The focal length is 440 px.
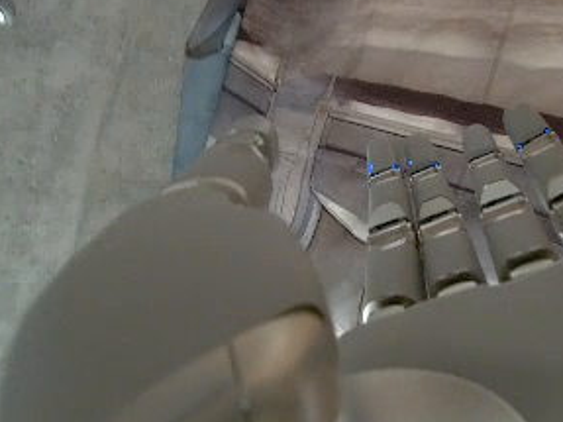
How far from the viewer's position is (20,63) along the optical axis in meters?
0.85

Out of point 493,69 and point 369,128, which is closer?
point 493,69

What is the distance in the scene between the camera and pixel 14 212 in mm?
934

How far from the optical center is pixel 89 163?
98.0 centimetres

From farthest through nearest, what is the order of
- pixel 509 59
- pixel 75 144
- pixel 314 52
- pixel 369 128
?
pixel 75 144 → pixel 314 52 → pixel 369 128 → pixel 509 59

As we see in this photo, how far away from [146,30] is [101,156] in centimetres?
25.1

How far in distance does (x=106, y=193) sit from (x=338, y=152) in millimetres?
530

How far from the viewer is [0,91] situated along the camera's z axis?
84.8 centimetres

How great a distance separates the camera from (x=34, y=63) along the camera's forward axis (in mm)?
858

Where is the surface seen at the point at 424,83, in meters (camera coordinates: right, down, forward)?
(0.223, -0.182, 0.634)

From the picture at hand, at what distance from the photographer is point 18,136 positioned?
89.0 cm

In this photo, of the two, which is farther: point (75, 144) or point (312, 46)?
point (75, 144)

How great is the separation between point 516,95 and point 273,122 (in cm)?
50.0

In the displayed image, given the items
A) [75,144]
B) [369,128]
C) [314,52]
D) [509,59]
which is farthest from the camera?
[75,144]

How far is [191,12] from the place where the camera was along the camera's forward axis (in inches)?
38.55

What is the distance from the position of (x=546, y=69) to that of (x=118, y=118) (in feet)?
2.67

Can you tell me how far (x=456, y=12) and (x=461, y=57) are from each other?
6.8 cm

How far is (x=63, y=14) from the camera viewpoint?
2.802ft

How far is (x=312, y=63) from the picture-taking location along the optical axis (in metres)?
0.83

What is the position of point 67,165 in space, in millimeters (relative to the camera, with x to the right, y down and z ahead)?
(-395, -86, 956)

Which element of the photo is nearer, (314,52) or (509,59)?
(509,59)

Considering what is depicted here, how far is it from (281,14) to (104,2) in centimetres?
32.5

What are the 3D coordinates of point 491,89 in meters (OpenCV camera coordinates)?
(0.294, -0.156, 0.554)
